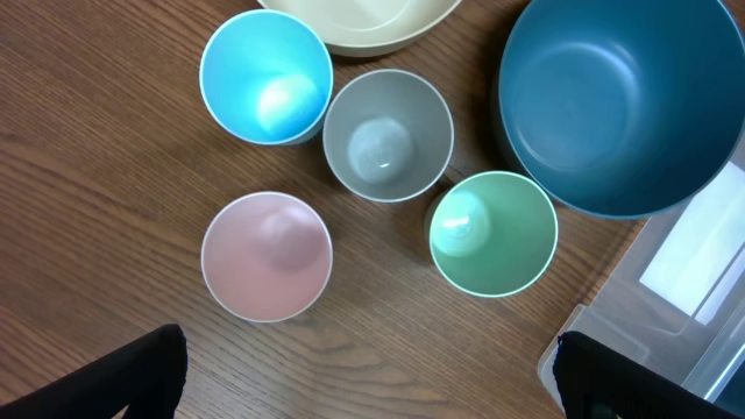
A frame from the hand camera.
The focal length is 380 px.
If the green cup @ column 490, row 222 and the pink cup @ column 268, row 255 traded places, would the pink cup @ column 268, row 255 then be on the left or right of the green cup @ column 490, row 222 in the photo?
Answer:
right
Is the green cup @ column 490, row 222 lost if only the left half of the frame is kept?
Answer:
yes
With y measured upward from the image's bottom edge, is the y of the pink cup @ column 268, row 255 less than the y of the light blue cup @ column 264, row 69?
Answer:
yes
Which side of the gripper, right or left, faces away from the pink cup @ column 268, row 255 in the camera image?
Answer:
right
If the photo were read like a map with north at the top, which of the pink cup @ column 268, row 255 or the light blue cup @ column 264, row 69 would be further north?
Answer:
the light blue cup
